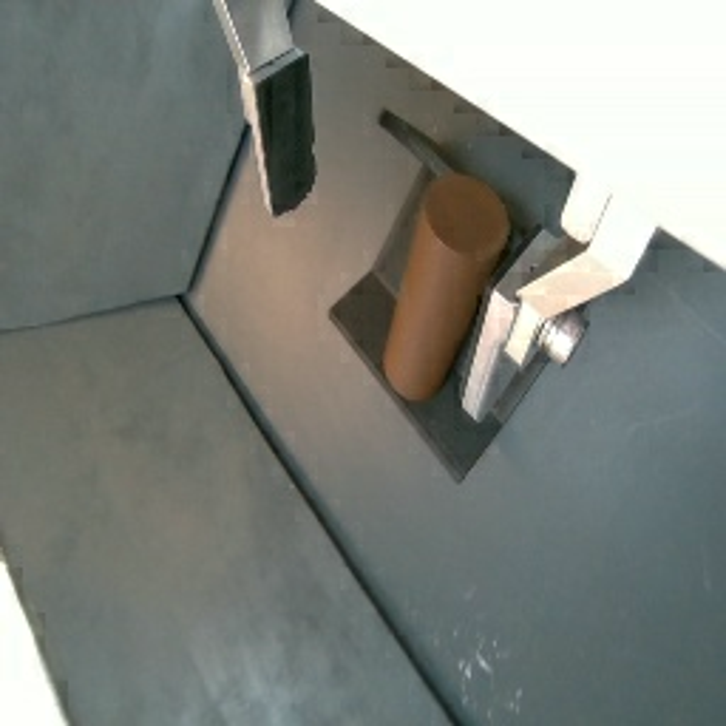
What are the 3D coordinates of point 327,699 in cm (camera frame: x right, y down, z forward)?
(-2.0, 18.2, 31.6)

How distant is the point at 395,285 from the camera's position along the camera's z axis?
1.002 ft

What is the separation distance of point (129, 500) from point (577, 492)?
1.106ft

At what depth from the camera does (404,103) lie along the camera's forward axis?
29.6 cm

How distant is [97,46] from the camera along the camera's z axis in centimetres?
33.1

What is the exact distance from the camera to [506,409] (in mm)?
273

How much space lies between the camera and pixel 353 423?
0.343 m

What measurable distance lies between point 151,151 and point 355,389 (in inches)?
8.92

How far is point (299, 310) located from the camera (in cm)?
36.0

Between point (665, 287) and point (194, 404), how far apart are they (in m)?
0.352

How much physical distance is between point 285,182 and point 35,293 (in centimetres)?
37.7

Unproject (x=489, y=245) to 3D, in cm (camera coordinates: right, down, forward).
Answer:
(5.9, -3.9, 19.4)

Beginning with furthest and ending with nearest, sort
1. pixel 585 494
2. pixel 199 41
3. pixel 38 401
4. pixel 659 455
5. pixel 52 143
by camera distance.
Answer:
pixel 38 401, pixel 52 143, pixel 199 41, pixel 585 494, pixel 659 455

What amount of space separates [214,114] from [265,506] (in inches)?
9.58

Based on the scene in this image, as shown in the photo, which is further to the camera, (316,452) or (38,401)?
(38,401)

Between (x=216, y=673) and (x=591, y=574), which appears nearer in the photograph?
(x=591, y=574)

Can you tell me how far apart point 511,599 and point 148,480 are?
0.291 meters

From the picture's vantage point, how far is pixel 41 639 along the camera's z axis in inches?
13.18

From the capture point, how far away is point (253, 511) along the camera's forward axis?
361mm

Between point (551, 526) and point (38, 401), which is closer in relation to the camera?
point (551, 526)

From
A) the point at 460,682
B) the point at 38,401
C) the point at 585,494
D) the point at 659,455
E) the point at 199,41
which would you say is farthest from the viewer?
the point at 38,401

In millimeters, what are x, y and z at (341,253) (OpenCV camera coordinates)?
(-10, -61, 333)

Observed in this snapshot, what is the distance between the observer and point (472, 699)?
0.311m
